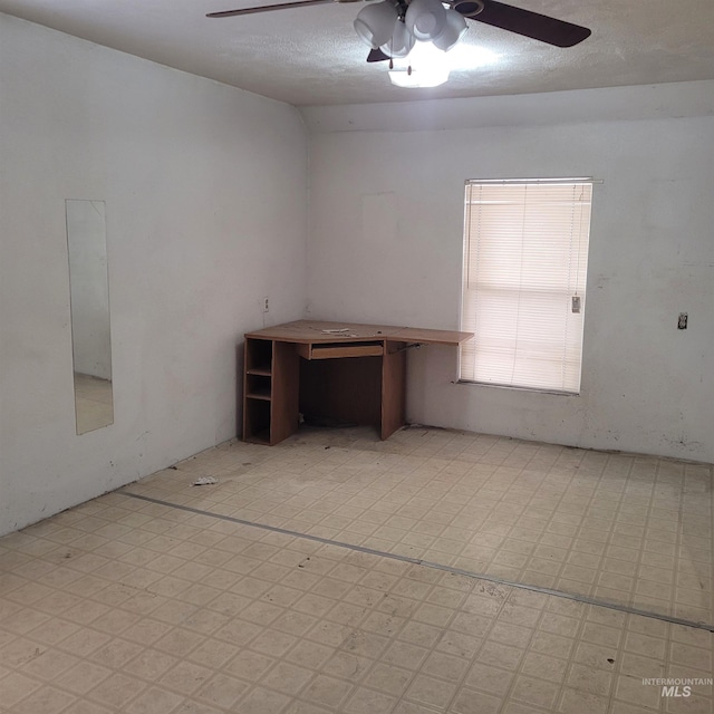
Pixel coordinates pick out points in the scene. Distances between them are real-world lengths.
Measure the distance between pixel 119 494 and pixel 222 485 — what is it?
615 millimetres

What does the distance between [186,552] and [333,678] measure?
1.23 metres

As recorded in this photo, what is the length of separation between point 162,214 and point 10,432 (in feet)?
5.40

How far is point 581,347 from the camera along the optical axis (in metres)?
5.22

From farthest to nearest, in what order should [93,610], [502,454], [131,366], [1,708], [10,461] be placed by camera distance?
1. [502,454]
2. [131,366]
3. [10,461]
4. [93,610]
5. [1,708]

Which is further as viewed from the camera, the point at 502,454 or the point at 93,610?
the point at 502,454

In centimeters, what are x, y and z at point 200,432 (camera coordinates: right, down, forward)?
(-112, 54, 498)

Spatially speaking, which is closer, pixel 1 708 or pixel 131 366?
pixel 1 708

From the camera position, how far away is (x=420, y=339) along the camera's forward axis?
16.8 feet

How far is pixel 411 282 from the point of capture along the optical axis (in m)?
5.70

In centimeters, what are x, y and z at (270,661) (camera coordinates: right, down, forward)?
(-33, 116, 265)

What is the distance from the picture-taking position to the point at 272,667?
8.58ft

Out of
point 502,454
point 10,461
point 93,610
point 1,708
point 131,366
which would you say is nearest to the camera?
point 1,708

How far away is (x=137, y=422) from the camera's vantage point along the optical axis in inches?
174

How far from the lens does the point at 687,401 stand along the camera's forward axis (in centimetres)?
493

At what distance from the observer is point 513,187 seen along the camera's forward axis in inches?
208

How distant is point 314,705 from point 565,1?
2.92m

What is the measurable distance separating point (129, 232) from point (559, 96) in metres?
3.02

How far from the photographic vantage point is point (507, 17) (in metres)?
2.32

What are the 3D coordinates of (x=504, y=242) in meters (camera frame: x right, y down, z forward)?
(1.14, -0.88, 5.37)

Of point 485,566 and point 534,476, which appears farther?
point 534,476

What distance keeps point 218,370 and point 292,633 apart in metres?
2.60

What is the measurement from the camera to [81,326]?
3928 mm
